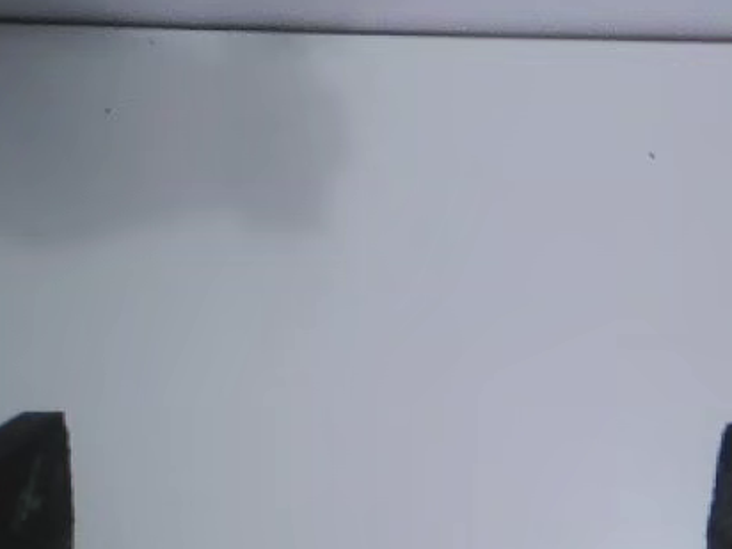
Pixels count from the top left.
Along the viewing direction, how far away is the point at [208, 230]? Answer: Around 34.1 cm.
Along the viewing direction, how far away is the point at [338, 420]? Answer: Around 33.8 cm.
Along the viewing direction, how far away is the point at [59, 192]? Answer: Around 34.0 cm.
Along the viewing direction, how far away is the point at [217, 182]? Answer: Around 34.1 cm.
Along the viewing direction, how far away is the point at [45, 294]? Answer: Around 34.0 cm.
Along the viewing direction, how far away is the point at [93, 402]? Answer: Around 33.9 cm.
